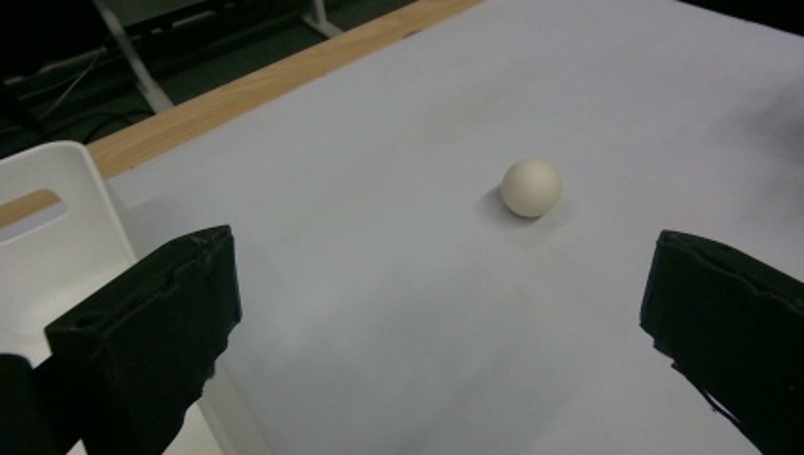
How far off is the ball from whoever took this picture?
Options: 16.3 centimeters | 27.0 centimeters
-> 27.0 centimeters
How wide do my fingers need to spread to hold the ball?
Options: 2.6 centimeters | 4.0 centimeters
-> 4.0 centimeters
